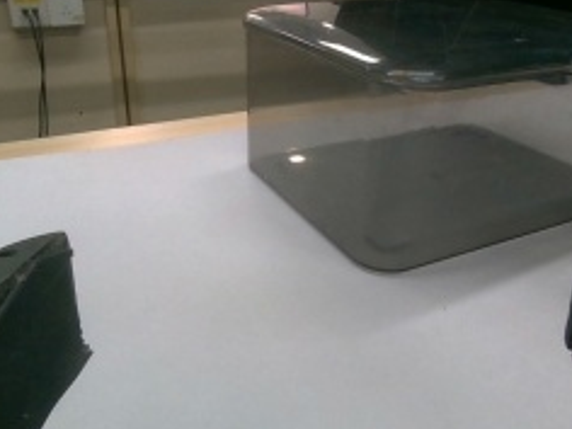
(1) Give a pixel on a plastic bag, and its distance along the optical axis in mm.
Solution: I can't answer that: there isn't a plastic bag in the photo.
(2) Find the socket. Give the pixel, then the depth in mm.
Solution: (47,8), 1247 mm
